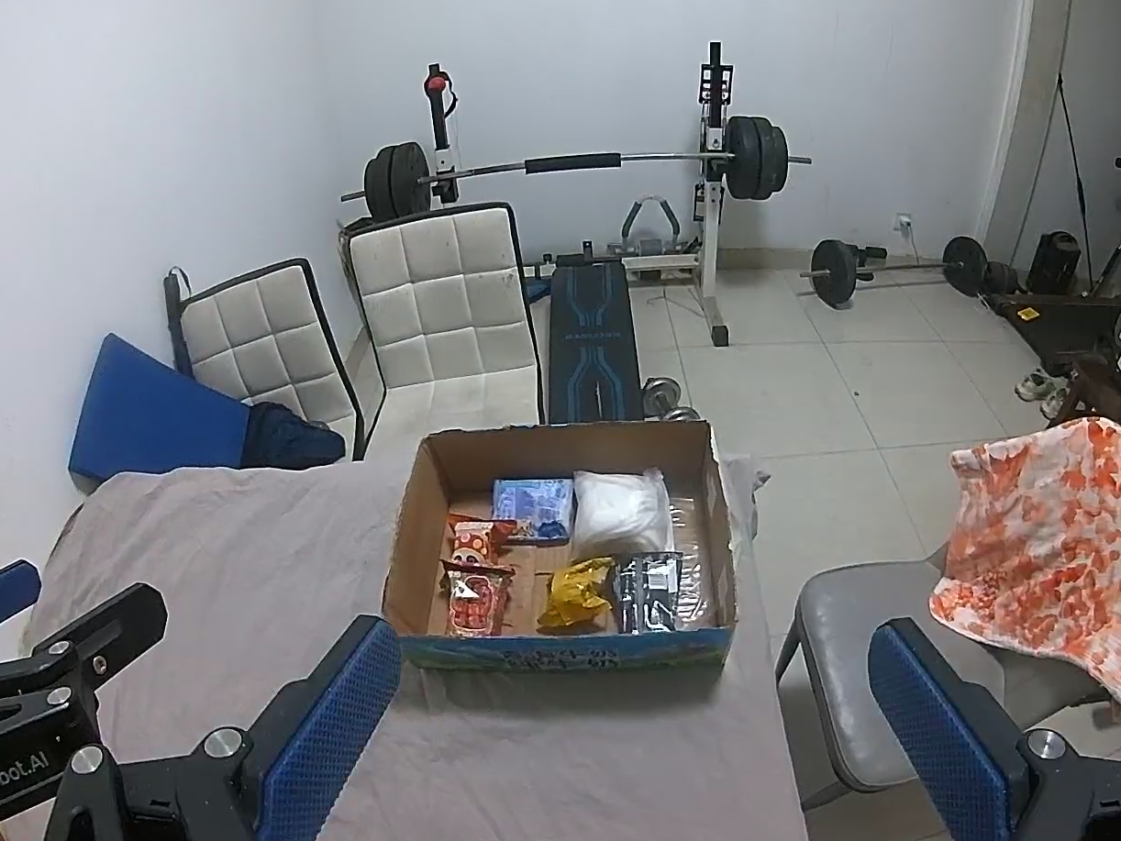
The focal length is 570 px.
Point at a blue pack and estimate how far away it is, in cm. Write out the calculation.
Position in the image: (532, 498)
Edges: (533, 479), (533, 541)
Apparent size = 541 − 479 = 62 px
Actual size ≈ 7.4 cm
Depth = focal length × actual size / apparent size = 570 × 7.4 / 62 = 68.0 cm
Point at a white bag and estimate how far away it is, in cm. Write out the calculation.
Position in the image: (619, 516)
Edges: (575, 516), (672, 507)
Apparent size = √((672 − 575)² + (516 − 507)²) = 97 px
Actual size ≈ 11.0 cm
Depth = focal length × actual size / apparent size = 570 × 11.0 / 97 = 64.6 cm
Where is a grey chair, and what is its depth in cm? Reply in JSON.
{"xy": [838, 644], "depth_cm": 87.0}
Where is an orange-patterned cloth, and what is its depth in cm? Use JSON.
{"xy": [1069, 562], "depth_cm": 68.3}
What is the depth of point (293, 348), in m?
1.16
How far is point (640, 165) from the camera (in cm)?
208.2
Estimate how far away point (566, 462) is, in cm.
68.2
